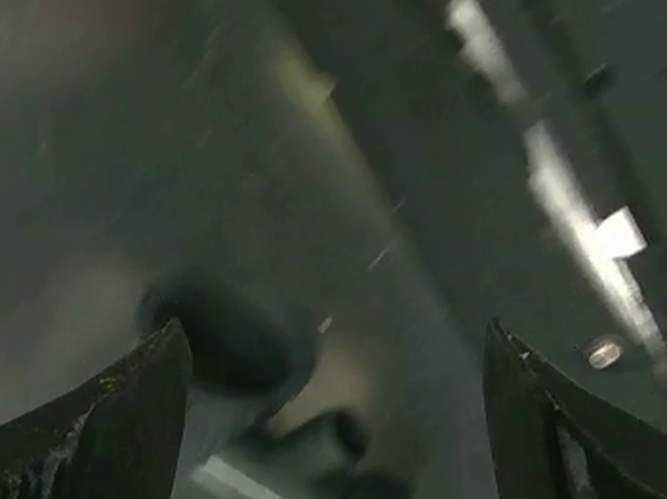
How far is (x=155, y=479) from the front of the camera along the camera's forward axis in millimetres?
125

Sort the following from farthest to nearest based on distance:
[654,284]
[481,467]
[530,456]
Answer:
[481,467] > [654,284] > [530,456]

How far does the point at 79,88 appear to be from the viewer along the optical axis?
1.048 feet

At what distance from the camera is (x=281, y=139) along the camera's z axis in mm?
289

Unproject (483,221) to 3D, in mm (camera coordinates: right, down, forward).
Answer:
(54, -10, 267)

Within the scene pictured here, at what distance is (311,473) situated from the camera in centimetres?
28.0

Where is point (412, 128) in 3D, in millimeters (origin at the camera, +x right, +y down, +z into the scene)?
(28, -43, 267)

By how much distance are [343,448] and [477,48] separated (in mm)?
151

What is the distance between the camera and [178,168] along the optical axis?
31.2cm

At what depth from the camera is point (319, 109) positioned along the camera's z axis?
0.915ft

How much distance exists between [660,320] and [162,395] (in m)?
0.19

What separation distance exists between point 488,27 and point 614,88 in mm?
46

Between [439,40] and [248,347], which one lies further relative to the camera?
[248,347]

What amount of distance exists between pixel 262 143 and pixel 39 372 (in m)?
0.18

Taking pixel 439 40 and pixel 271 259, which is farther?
pixel 271 259

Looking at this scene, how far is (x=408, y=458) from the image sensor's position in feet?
1.02

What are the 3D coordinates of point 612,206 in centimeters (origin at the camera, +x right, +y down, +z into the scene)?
(9.4, -1.4, 24.8)

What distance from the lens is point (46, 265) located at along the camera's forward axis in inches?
14.07

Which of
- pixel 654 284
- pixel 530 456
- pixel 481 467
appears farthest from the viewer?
pixel 481 467

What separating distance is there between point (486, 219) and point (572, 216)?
0.098ft

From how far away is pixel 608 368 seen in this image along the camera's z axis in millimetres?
264

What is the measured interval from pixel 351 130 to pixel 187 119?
0.231ft
